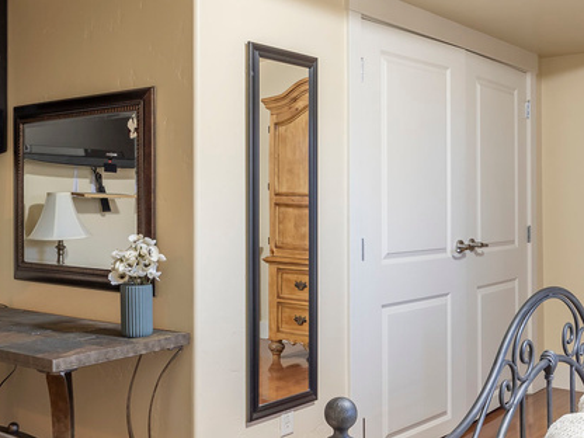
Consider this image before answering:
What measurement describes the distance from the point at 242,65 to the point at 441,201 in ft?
4.98

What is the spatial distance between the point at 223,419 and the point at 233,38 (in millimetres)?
1304

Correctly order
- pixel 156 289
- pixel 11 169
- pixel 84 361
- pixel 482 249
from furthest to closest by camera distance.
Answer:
pixel 482 249 > pixel 11 169 > pixel 156 289 > pixel 84 361

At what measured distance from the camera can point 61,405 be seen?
223cm

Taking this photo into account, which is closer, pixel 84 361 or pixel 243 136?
pixel 84 361

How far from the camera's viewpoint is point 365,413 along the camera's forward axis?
10.7 feet

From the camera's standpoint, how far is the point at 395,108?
3456mm

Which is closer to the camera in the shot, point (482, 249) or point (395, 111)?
point (395, 111)

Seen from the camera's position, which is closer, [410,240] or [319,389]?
[319,389]

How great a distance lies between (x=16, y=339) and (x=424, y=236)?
6.50 feet

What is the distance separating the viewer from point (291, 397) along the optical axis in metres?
2.87

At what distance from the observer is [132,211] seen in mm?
2716

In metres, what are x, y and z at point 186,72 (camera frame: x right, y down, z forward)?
(-0.36, -0.49, 2.54)

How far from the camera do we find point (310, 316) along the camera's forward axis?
292cm

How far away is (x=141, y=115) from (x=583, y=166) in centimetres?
306

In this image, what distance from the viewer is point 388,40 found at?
3410 mm

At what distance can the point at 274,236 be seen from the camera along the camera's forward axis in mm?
2812

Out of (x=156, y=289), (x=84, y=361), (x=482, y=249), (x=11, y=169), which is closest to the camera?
(x=84, y=361)

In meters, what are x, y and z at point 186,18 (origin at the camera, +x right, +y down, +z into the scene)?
(-0.36, -0.67, 2.53)

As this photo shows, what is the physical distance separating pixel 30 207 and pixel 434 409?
2099 mm

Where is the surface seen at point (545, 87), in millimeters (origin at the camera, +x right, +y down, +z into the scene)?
(1559, -816, 4833)

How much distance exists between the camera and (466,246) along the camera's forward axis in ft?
13.1

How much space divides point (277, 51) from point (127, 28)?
0.55m
